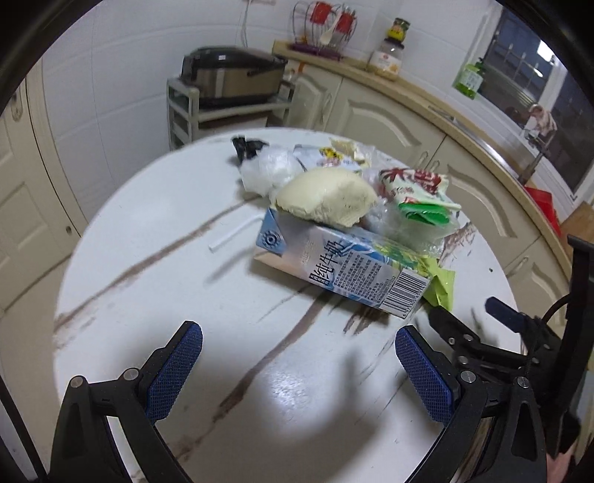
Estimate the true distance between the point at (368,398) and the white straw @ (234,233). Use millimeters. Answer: My estimate is 189 mm.
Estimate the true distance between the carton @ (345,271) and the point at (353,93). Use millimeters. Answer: My estimate is 879 mm.
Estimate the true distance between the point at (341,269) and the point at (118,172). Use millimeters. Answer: My estimate is 1123 mm.
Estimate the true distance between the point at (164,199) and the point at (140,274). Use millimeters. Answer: My estimate is 98 mm.
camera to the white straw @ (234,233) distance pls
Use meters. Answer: 0.223 m from the camera.
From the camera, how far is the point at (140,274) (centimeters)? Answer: Close to 17.3 cm.
